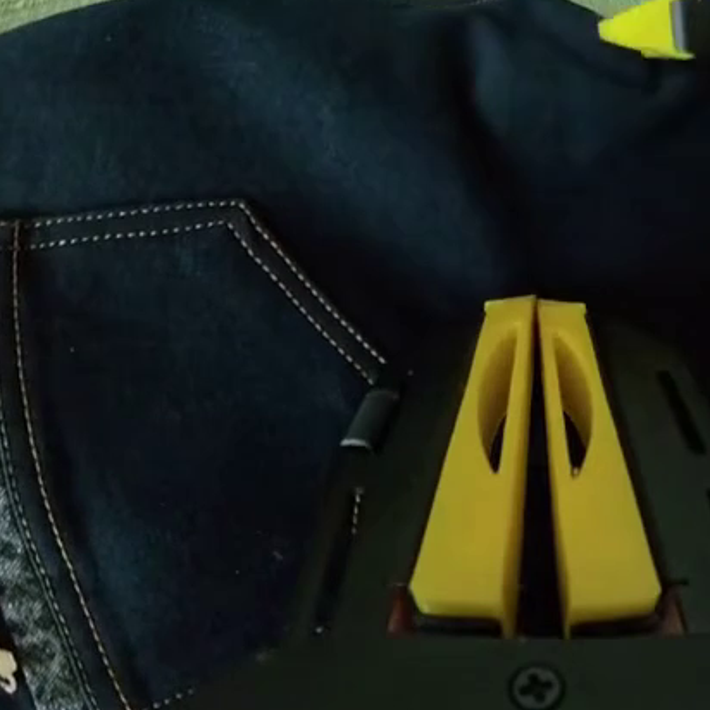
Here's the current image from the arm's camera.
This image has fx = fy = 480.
what depth is the point at column 483, row 709 at
Use a full sentence. Looking through the camera, the point at column 483, row 709 is about 46 millimetres away.
Depth to the point at column 628, row 569, please. Use a full sentence. From where the picture was taken, the point at column 628, row 569 is about 59 millimetres away.
If I drew a straight line from the point at column 283, row 183 to the point at column 555, row 659, how long would it be? Use a full sentence. The point at column 555, row 659 lies at a distance from the point at column 283, row 183 of about 130 millimetres.
Work out how far the point at column 367, row 652 is from the camera's viewpoint. Use a full sentence. Looking through the camera, the point at column 367, row 652 is about 56 millimetres away.
depth of the point at column 347, row 655
Use a full sentence. The camera depth at the point at column 347, row 655 is 56 millimetres.
Camera distance of the point at column 555, row 659? Use a full sentence. The point at column 555, row 659 has a depth from the camera of 48 millimetres.
